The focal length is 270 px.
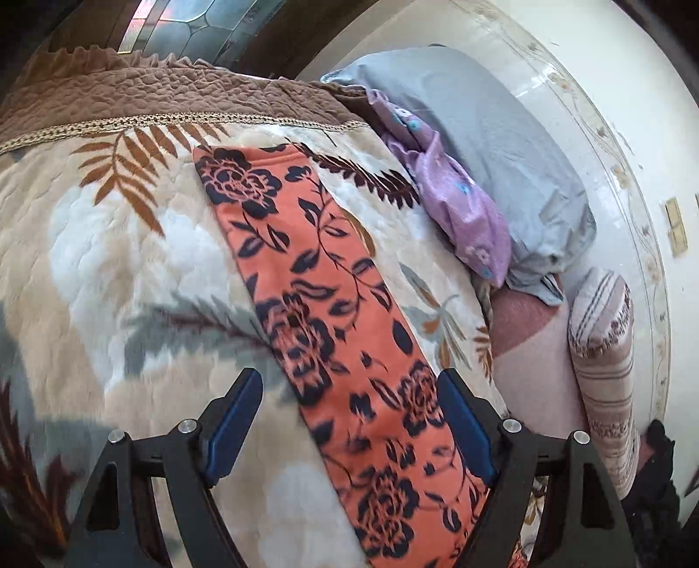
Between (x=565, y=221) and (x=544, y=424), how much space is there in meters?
0.443

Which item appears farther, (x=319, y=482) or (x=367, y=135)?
(x=367, y=135)

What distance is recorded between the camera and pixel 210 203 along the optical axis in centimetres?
16.2

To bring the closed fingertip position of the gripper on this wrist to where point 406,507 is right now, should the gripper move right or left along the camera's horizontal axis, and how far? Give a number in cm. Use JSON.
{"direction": "right", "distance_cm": 4.6}

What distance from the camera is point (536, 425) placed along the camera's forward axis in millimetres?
445

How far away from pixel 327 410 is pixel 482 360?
1.141ft

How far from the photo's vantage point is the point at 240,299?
0.154m

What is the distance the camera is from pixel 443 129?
1.186 ft

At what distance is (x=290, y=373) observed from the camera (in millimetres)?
156

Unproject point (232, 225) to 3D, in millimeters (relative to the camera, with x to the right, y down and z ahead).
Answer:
(-79, -51, 165)

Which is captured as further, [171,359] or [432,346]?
[432,346]

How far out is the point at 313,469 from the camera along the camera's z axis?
0.463 feet

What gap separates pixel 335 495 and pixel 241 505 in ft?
0.215

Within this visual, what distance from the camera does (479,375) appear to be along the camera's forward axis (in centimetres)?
37.3

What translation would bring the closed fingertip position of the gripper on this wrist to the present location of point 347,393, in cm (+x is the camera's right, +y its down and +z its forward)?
(0.0, 2.9, 4.7)

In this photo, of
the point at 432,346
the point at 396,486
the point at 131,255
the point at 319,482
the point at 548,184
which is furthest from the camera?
the point at 548,184

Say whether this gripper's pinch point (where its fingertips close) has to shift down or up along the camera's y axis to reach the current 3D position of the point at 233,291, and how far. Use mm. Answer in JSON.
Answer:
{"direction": "up", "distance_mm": 40}

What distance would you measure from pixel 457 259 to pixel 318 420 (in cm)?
33.5

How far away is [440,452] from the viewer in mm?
201

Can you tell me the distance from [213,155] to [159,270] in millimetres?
108

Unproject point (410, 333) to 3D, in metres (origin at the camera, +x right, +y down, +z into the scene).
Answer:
(0.059, 0.031, 0.247)

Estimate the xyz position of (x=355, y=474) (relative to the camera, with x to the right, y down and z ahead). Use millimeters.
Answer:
(5, 116, 152)

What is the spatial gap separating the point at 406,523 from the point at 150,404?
19.7cm

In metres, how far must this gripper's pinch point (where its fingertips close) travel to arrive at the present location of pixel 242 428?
0.060

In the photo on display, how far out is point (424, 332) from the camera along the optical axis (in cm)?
29.6

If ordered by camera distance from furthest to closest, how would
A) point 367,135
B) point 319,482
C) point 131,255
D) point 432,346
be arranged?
point 367,135, point 432,346, point 319,482, point 131,255

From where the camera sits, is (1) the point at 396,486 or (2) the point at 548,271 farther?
(2) the point at 548,271
